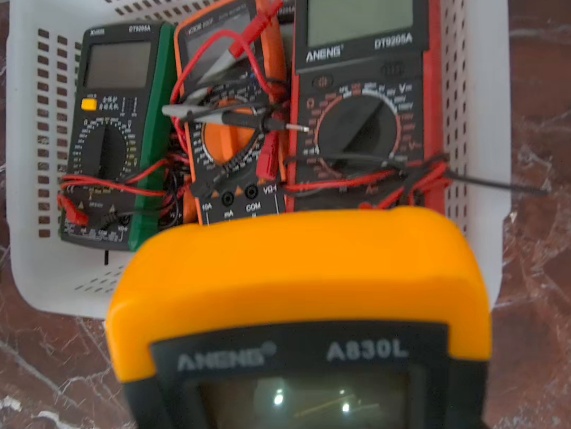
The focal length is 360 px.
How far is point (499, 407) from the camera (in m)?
0.27
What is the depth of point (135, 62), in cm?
27.9
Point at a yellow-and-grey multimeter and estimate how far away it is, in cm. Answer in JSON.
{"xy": [295, 334], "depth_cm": 5.5}
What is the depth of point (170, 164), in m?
0.29
